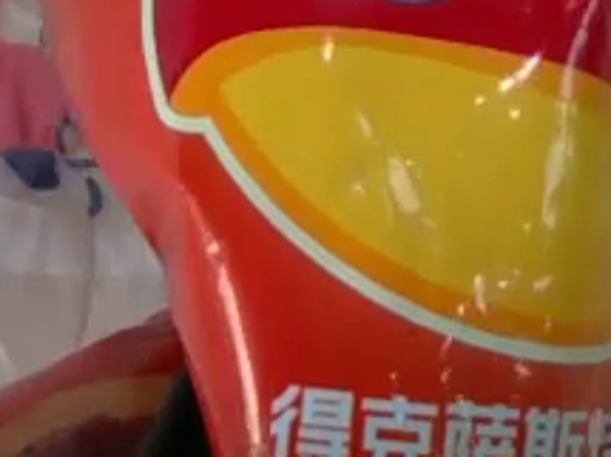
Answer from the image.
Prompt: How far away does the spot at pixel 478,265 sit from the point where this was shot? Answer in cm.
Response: That's 6.6 cm.

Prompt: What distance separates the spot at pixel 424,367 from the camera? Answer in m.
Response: Roughly 0.066 m from the viewpoint.

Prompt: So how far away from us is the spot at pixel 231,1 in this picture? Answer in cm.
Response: About 6.7 cm.

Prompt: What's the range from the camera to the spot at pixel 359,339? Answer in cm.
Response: It's roughly 6.6 cm from the lens.

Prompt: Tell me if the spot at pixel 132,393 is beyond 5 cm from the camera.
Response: yep

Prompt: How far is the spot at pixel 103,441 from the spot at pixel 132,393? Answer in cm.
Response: Best guess: 0.6 cm.

